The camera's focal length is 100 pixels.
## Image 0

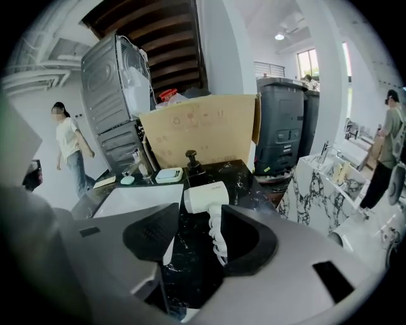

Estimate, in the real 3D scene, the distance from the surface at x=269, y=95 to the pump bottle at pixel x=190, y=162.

0.794m

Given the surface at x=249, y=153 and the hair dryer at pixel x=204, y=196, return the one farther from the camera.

the surface at x=249, y=153

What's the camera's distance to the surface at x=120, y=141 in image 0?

0.672m

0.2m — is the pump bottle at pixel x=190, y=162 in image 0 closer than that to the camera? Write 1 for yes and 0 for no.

0

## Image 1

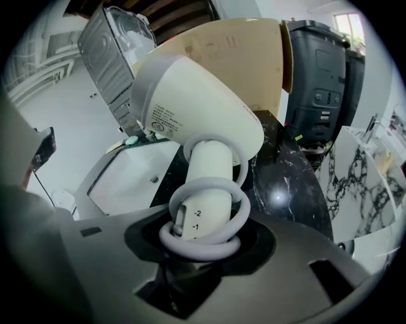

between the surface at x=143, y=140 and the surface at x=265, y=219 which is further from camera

the surface at x=143, y=140

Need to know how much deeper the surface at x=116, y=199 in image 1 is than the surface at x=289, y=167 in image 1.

0.232m

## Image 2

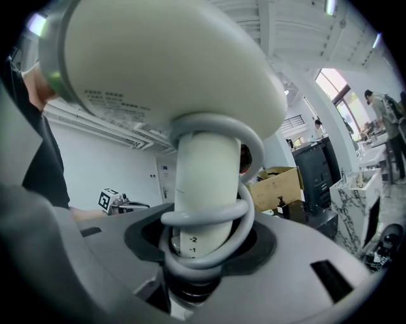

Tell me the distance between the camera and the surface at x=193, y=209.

0.062m

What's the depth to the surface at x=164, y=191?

2.683m

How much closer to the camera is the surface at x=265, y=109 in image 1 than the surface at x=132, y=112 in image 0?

0.295m

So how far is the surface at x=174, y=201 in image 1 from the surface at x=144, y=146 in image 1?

0.426m

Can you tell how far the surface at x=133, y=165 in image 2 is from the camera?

2.026m

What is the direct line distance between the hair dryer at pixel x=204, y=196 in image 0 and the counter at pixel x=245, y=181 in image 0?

0.193m

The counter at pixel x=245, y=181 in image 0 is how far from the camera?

0.347m

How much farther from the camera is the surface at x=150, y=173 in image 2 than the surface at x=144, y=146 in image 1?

2.019m

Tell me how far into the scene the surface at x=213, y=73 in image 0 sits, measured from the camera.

1.114m

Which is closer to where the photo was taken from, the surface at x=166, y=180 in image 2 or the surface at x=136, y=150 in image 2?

the surface at x=136, y=150 in image 2

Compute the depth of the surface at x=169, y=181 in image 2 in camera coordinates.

2.971m

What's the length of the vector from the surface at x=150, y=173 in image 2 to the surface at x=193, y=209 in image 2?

2.782m

